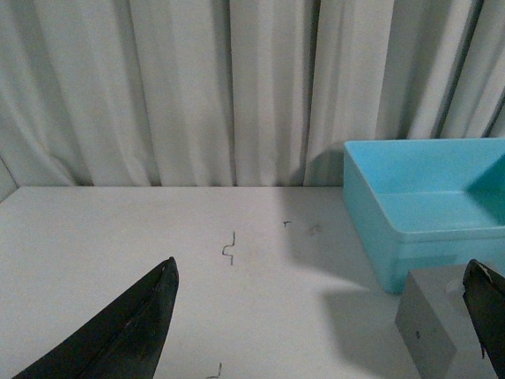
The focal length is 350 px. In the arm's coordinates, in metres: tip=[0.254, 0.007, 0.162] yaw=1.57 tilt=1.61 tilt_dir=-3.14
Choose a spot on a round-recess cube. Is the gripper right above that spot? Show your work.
Round-recess cube: pixel (434, 332)
Spot straight below the gripper: below the image
Gap right in the image ≈ 0.135 m
Gap up in the image ≈ 0.137 m
Image right, in the arm's axes = (cos(yaw), sin(yaw)) = (cos(1.57), sin(1.57)) = (0.001, 1.000)
Image up, in the arm's axes = (-sin(yaw), cos(yaw)) = (-1.000, 0.001)
Move = gap right × image right + gap up × image up = 0.135 × (0.001, 1.000) + 0.137 × (-1.000, 0.001) = (-0.137, 0.135) m
New position = tip + move = (0.254, 0.007) + (-0.137, 0.135) = (0.117, 0.142) m
Length of the move = √((-0.137)² + 0.135²) = 0.192 m
Lined up (within 0.02 m)? 0.192 ≥ 0.02, so no
